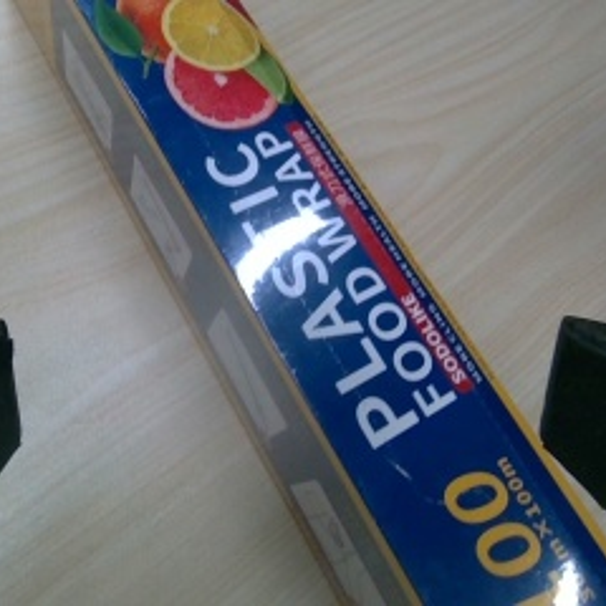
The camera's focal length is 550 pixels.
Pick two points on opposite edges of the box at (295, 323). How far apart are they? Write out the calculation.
Real span ≈ 6.6 cm
Edges: (220, 375), (406, 249)
Span in pixels = sqrt((406 - 220)^2 + (375 - 249)^2) = 225 px
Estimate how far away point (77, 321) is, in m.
0.174
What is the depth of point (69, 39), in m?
0.173
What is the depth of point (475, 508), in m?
0.123
